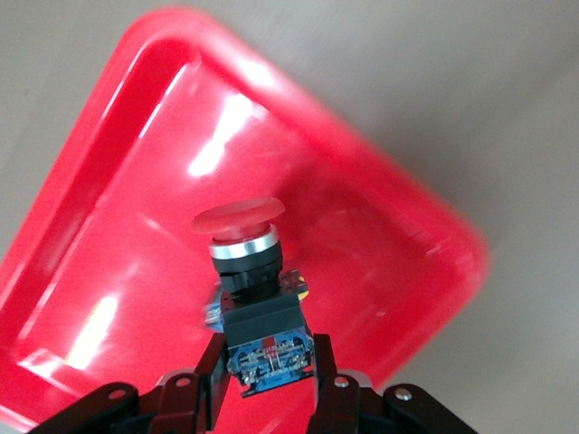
I need the actual distance from pixel (448, 237) to pixel (66, 146), not the on-screen one. In centimetres, please. Digits only.
Answer: 24.3
Which would the camera see as farther away: pixel (507, 142) or pixel (350, 378)?
Answer: pixel (507, 142)
Distance of pixel (242, 108) relative to pixel (234, 383), in centimetres? Digits only.
Answer: 21.9
Could you estimate how far pixel (234, 383) is from the camera, in centimetres? Digits only.
Answer: 29.1
